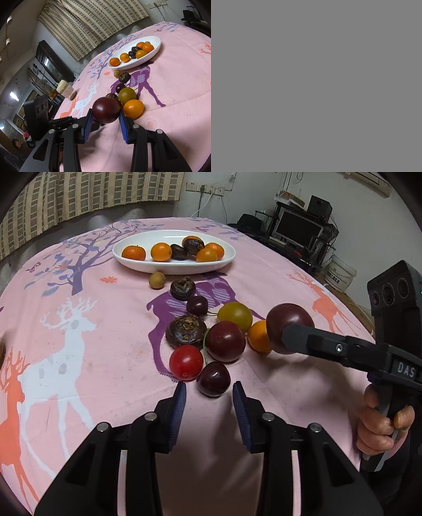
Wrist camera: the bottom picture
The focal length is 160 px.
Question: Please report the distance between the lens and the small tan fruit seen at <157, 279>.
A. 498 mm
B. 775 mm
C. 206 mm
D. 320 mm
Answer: C

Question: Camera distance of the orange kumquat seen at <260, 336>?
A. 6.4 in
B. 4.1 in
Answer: A

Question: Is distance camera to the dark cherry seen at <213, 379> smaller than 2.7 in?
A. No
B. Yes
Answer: A

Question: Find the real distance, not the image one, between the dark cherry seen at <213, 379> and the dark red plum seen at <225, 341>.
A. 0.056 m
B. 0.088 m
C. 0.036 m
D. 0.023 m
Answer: C

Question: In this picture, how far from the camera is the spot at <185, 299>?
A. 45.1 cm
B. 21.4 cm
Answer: B

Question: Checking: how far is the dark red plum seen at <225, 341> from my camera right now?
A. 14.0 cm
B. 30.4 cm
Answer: A

